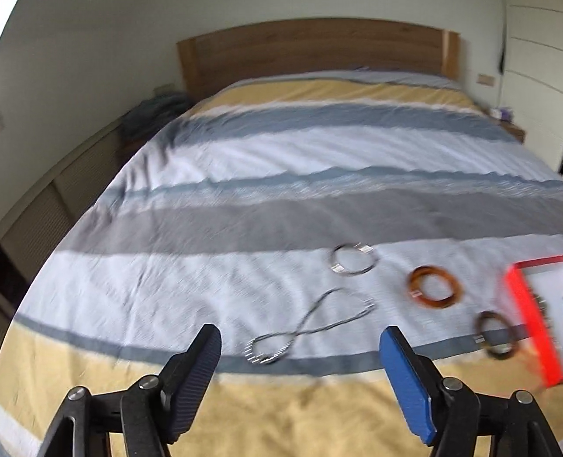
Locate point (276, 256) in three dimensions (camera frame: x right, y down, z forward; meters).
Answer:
(-0.008, 0.044, 0.422)

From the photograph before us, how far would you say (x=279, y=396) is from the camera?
0.251 meters

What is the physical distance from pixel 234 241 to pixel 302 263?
0.131 m

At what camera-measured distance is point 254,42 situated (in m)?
1.404

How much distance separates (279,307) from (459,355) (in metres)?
0.242

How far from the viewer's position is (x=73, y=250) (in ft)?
1.582

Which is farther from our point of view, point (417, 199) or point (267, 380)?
point (417, 199)

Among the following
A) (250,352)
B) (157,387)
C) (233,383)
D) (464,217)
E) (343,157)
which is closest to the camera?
(157,387)

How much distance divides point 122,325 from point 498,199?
30.94 inches

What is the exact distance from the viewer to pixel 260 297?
362 millimetres

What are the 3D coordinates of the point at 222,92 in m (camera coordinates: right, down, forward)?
(-0.337, -0.763, 1.342)

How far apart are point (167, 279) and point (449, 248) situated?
46.3cm

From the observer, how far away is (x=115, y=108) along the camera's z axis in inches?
55.87

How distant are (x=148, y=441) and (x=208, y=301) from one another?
331 millimetres

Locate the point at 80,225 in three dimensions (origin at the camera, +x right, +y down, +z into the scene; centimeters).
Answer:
(-51.9, -2.3, 55.4)

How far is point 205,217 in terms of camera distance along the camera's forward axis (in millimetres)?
533

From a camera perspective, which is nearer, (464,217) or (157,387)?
(157,387)

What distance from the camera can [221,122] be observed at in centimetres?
108.7

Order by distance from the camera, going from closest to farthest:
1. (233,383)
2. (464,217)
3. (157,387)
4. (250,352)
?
(157,387)
(233,383)
(250,352)
(464,217)

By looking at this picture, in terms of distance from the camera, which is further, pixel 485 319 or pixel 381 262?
pixel 381 262

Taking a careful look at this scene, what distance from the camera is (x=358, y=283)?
35.7 cm

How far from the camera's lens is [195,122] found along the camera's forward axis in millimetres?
1138

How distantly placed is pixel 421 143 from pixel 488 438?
2.558 ft
